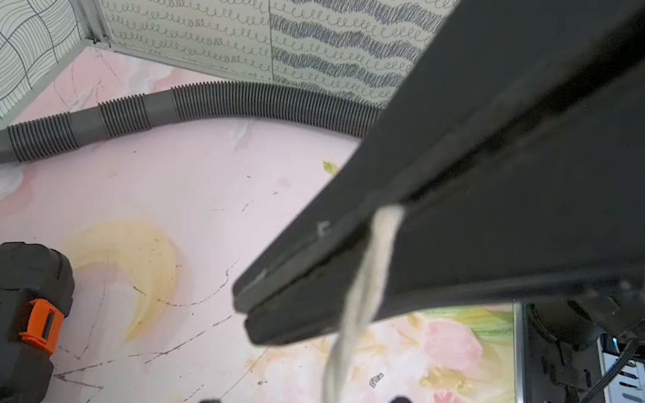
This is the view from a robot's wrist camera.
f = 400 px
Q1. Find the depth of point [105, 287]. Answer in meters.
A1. Maybe 0.441 meters.

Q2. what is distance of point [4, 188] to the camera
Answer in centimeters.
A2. 50.1 centimeters, roughly.

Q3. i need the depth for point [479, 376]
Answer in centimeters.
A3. 42.2 centimeters, roughly.

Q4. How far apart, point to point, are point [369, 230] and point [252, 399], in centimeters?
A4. That's roughly 37.8 centimeters.

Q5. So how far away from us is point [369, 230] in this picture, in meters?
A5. Maybe 0.065 meters.

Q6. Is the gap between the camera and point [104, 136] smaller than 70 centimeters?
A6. yes

